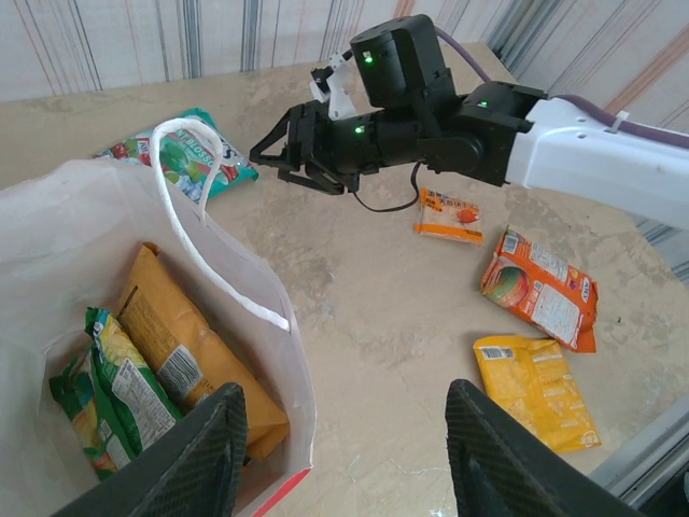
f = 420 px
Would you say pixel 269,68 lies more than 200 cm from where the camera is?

no

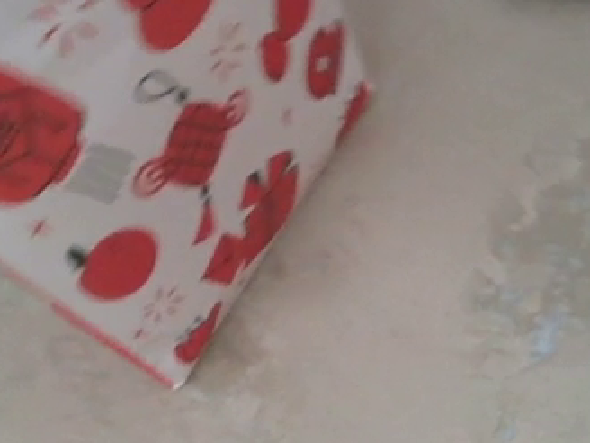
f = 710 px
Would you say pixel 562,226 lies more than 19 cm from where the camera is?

yes

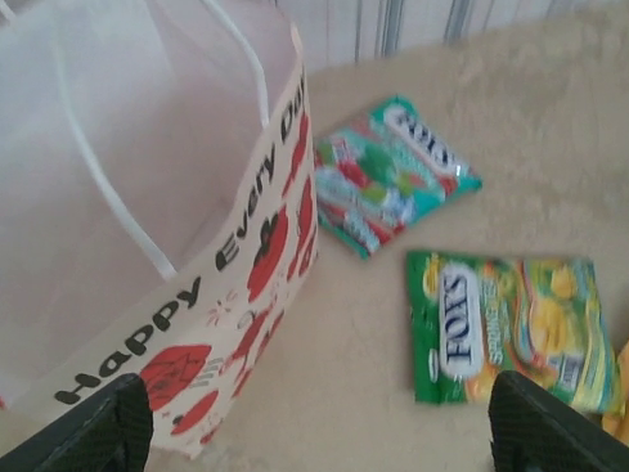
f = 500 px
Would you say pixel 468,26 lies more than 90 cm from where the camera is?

no

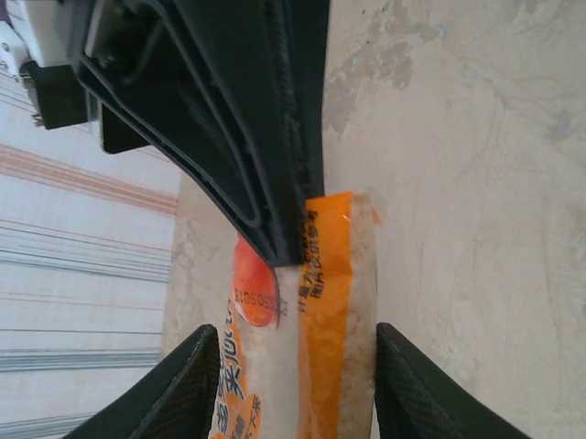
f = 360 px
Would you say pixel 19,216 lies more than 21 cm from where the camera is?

yes

